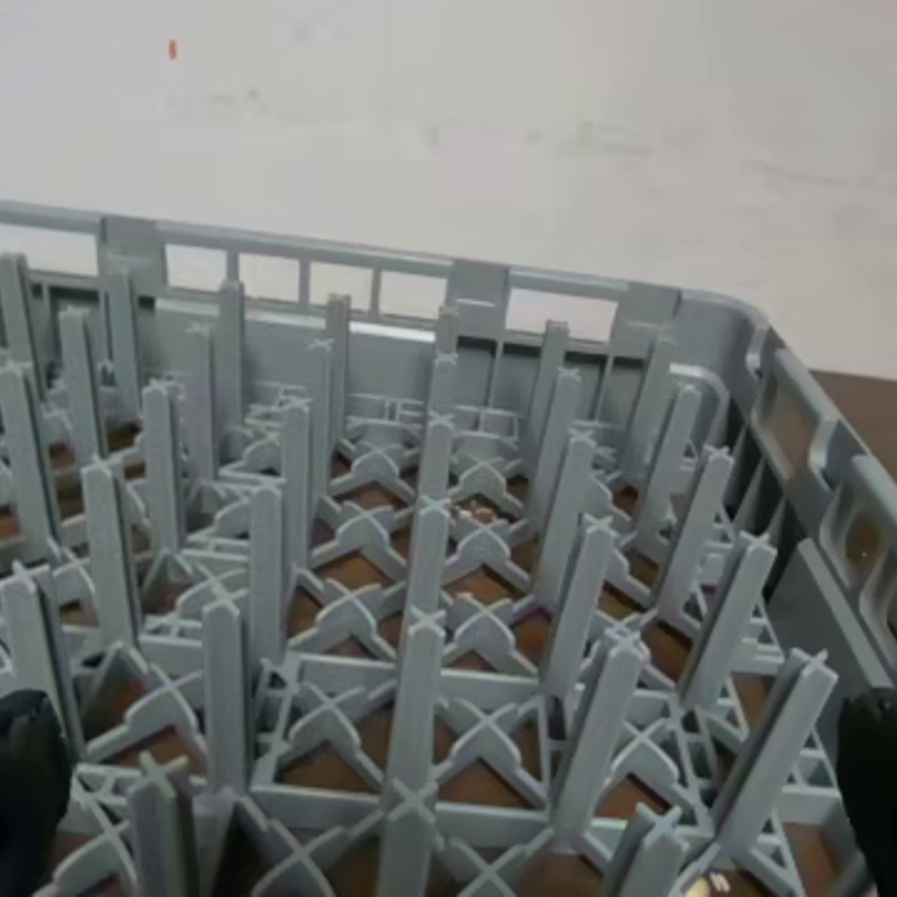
Q1. Where does the grey dish rack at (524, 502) sit, left or right, with respect to the gripper? Use a full sentence.
A1. To center on the grey dish rack, the arm must translate right.

Q2. If I'm looking through this camera, how far away is the grey dish rack? Use a full sentence.
A2. The z-distance from the camera to the grey dish rack is 415 mm.

